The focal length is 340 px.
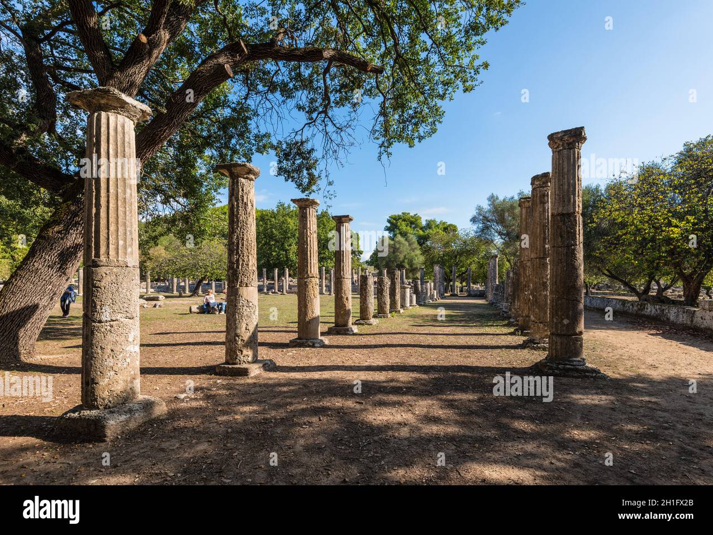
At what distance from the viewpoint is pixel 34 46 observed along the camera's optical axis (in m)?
7.81

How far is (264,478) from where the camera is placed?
3064 mm

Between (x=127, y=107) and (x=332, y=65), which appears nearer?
(x=127, y=107)

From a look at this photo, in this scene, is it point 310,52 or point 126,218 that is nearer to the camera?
point 126,218

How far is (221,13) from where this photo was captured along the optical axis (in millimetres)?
8003

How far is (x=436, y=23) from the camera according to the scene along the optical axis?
29.0 feet

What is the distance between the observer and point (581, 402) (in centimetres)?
503

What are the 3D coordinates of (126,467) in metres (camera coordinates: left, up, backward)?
(2.21, -1.93, -3.24)

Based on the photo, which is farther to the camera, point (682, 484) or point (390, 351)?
point (390, 351)

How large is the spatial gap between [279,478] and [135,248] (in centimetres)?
345

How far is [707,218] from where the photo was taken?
1273cm

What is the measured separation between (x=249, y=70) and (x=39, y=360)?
880 cm

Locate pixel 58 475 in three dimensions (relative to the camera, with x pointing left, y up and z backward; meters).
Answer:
(2.77, -1.93, -3.13)

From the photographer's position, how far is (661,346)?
9206 mm

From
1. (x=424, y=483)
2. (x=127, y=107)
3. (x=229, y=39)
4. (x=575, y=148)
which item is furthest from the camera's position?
(x=229, y=39)

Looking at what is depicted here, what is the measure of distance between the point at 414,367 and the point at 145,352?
6.69 meters

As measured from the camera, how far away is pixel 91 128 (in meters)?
4.18

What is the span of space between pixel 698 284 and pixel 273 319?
18.3 m

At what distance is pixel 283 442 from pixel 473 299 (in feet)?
101

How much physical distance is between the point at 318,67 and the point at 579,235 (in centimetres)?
881

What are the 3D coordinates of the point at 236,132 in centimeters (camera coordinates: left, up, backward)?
(374, 420, -1048)

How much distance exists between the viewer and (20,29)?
798cm

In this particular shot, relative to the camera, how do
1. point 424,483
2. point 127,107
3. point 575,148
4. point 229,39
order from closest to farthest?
1. point 424,483
2. point 127,107
3. point 575,148
4. point 229,39
